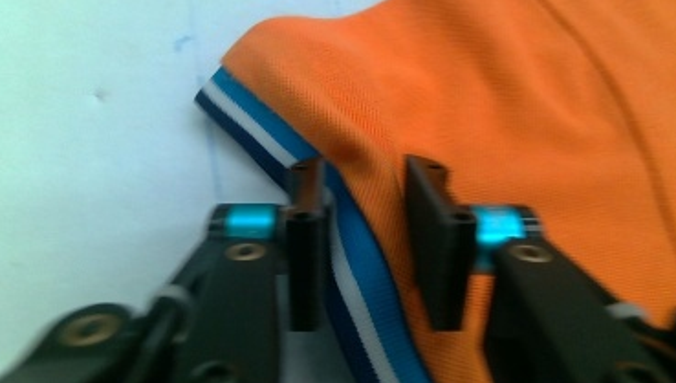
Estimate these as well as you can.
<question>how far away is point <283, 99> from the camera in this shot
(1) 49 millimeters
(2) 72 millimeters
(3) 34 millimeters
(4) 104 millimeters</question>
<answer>4</answer>
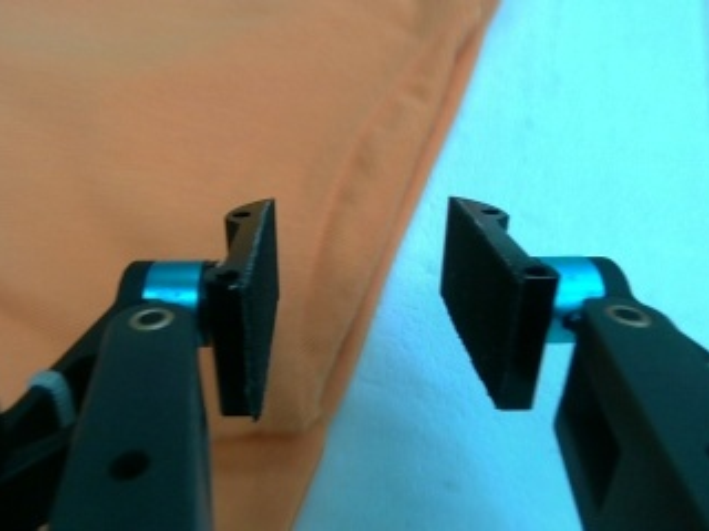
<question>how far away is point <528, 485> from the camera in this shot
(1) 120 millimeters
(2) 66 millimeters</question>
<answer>1</answer>
